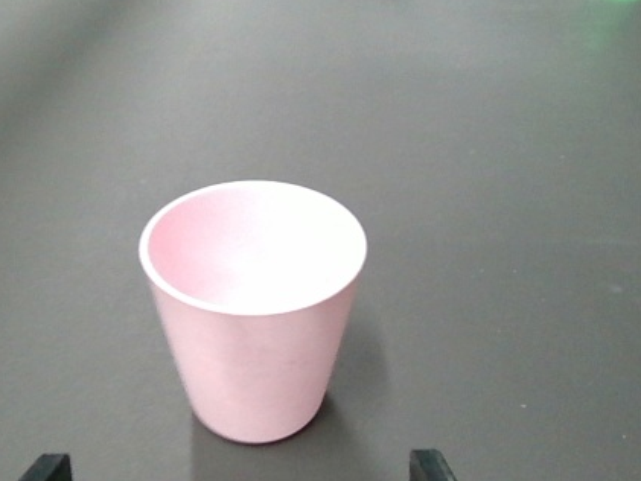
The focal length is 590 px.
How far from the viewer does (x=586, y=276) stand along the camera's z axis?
12.87 inches

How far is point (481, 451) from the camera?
23.1cm

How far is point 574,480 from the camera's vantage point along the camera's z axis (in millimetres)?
223

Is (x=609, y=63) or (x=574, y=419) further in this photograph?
(x=609, y=63)

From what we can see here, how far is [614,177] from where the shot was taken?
1.373ft

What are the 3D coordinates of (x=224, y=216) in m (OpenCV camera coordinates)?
(-0.038, -0.009, 0.230)

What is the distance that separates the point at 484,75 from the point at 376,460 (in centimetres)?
43.8

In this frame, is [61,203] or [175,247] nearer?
[175,247]

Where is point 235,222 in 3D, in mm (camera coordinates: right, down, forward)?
(-34, -7, 232)

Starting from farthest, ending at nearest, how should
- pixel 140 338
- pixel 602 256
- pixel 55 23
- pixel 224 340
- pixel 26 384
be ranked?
pixel 55 23
pixel 602 256
pixel 140 338
pixel 26 384
pixel 224 340

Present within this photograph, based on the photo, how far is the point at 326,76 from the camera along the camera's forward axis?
54.9 cm

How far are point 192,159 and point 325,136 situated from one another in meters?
0.102

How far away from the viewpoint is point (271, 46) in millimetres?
609

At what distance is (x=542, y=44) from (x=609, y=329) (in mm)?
442

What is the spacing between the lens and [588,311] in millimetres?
303

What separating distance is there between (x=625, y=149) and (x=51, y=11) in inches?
24.60

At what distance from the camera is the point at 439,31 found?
0.673 m

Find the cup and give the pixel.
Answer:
(253, 309)
